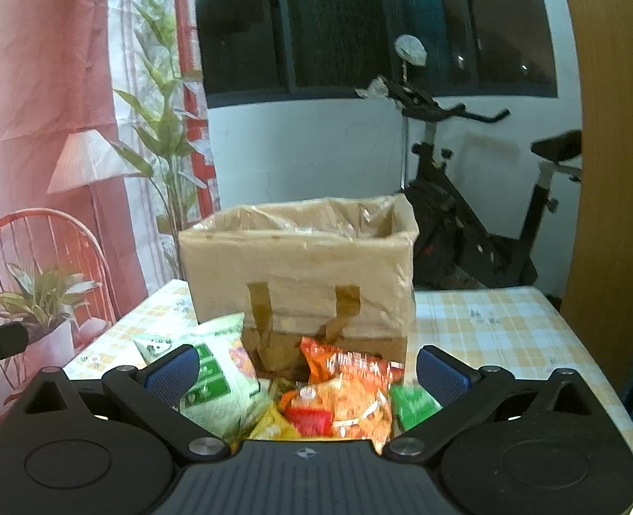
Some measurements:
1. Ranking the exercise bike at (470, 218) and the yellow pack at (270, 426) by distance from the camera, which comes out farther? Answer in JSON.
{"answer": "exercise bike"}
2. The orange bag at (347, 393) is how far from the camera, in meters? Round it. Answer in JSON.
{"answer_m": 0.3}
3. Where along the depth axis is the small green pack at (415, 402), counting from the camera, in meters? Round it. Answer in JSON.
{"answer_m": 0.3}
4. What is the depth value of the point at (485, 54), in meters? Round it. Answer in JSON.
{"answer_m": 1.3}
